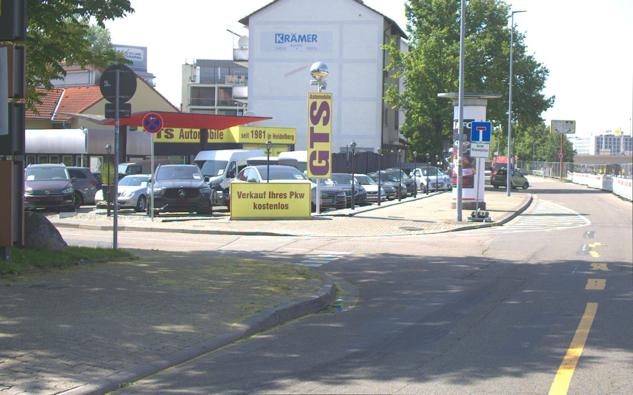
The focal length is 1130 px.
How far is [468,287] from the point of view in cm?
1539

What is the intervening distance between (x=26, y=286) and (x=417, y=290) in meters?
5.13

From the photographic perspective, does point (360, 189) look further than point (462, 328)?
Yes

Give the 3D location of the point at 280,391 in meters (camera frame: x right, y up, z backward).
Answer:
(-0.25, -1.45, -8.30)

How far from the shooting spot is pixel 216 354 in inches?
395

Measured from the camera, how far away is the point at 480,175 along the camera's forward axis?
1655 inches

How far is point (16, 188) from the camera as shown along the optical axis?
14.3 meters

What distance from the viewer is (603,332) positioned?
10969 mm

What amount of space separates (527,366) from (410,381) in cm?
109

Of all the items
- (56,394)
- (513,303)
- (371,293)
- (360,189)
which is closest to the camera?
(56,394)

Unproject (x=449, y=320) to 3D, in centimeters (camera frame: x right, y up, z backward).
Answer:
(145, -136, -1219)

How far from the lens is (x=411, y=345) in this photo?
10.5 meters

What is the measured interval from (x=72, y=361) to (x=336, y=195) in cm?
3232

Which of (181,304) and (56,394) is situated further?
(181,304)

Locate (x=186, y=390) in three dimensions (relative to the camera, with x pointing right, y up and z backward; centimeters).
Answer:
(-95, -145, -836)

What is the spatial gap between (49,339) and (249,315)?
2636 mm

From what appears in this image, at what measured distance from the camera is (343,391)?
8296 mm

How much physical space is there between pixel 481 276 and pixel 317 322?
5.45m

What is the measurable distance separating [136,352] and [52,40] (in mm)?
9289

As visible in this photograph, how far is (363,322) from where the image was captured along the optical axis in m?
12.2

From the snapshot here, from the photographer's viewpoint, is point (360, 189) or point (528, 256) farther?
point (360, 189)

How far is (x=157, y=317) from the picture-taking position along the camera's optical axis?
11300mm

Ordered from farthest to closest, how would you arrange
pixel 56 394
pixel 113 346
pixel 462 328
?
pixel 462 328 → pixel 113 346 → pixel 56 394
